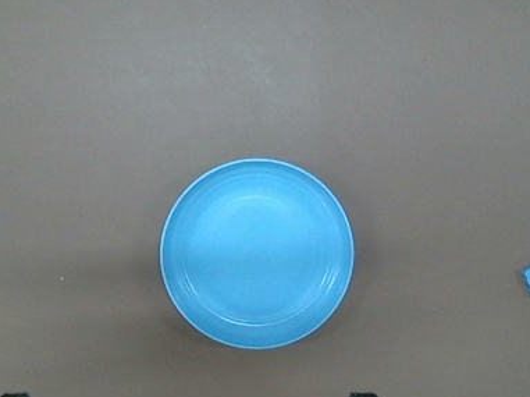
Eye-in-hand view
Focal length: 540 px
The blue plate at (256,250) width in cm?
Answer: 19.7cm.
